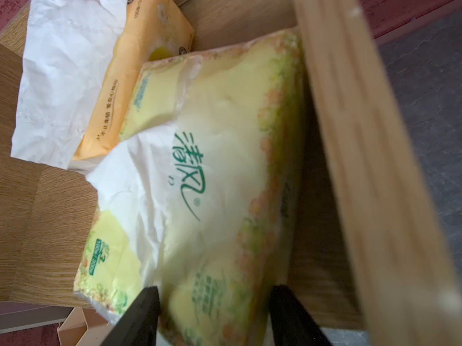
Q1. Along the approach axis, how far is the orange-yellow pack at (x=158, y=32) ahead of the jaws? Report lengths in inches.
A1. 4.6in

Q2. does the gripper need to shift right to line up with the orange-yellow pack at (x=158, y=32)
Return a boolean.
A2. false

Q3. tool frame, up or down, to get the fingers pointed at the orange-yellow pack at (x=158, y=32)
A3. up

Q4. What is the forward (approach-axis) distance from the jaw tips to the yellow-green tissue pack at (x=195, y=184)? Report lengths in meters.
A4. 0.015m

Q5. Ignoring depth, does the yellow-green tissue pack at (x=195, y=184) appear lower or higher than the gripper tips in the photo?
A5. higher

